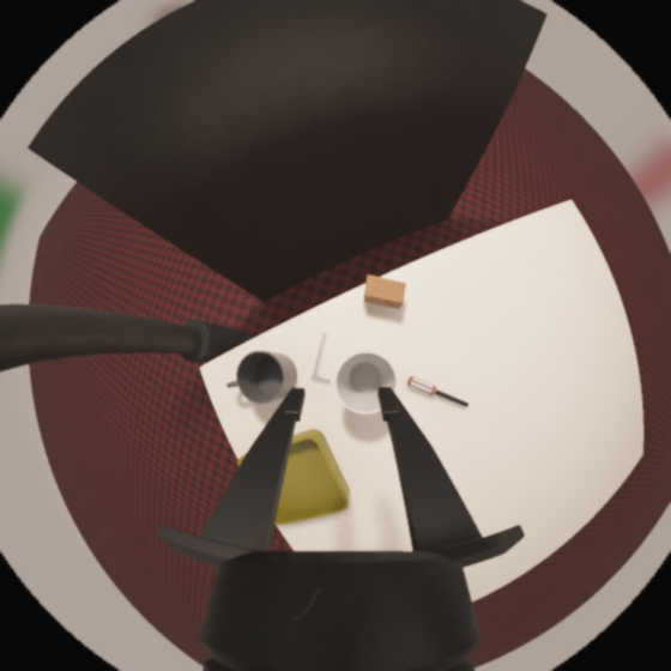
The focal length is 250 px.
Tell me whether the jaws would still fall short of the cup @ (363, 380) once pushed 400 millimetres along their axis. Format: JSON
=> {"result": false}
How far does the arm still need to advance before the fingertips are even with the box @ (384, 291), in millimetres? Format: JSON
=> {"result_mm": 263}
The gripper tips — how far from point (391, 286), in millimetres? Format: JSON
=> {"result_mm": 279}
